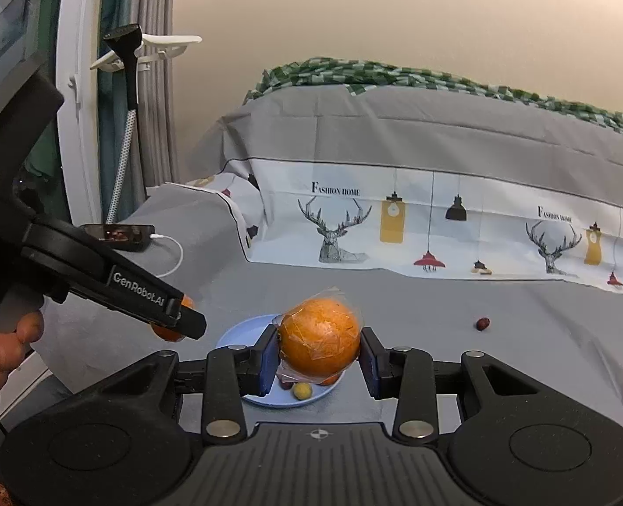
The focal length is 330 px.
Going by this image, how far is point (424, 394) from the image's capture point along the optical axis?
6.9 cm

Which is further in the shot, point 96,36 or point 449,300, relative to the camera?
point 96,36

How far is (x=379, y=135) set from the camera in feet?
2.650

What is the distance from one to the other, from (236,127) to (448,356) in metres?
0.802

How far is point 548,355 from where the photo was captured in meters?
0.465

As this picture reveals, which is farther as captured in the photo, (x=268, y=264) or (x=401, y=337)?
(x=268, y=264)

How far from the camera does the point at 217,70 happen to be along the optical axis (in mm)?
1020

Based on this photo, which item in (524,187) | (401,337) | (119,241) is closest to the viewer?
(119,241)

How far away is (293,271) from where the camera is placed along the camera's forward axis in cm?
76.1

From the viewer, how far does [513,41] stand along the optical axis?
72.5 centimetres

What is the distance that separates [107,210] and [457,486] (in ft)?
4.059

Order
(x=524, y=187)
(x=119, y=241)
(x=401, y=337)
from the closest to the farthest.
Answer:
(x=119, y=241)
(x=401, y=337)
(x=524, y=187)

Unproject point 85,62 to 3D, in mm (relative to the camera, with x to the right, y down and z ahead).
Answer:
(-813, -682, 812)

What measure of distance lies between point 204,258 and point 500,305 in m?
0.627

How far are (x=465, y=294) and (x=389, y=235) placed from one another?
0.264 metres

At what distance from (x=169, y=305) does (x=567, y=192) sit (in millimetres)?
959

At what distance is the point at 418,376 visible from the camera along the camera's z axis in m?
0.079

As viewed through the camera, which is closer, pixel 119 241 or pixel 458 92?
pixel 119 241

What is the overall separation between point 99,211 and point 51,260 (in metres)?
1.207

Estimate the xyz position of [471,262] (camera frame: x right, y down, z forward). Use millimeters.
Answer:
(410, 25, 770)

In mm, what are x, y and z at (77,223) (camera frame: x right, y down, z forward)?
(-928, -118, 1056)

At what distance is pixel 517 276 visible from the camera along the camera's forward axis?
0.711 metres

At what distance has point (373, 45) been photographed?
0.863 metres
